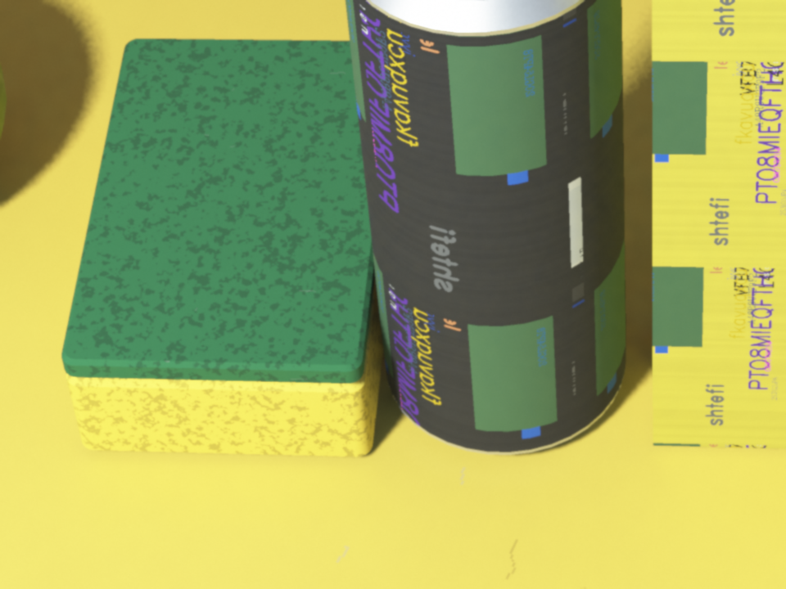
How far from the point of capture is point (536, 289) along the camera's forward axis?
0.588 m

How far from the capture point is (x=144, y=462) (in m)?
0.638

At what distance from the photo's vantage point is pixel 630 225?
0.674 m

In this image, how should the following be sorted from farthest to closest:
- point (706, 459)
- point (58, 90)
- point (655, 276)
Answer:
point (58, 90) → point (706, 459) → point (655, 276)

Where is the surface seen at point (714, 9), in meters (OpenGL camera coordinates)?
(0.058, 0.052, -0.532)

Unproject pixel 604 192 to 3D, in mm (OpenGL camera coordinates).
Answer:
(42, 20, -582)

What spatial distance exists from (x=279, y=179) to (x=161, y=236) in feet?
0.098

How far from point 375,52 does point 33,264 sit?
15.6 cm

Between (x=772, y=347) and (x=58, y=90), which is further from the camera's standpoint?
(x=58, y=90)

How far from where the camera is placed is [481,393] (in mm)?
612

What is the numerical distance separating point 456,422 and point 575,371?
0.094 ft

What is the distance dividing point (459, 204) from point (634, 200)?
0.119m

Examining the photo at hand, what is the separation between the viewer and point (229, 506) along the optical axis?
629mm

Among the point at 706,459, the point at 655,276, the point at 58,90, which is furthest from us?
the point at 58,90

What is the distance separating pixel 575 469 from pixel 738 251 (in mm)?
73

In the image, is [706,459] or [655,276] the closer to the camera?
[655,276]

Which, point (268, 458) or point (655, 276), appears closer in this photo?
point (655, 276)

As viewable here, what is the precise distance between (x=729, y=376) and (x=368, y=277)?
8.0 cm

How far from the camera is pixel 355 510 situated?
62.6 centimetres

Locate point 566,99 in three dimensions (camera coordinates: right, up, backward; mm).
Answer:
(33, 37, -552)

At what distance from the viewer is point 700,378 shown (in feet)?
2.008

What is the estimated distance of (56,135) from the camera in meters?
0.706

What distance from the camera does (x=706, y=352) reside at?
0.606 m
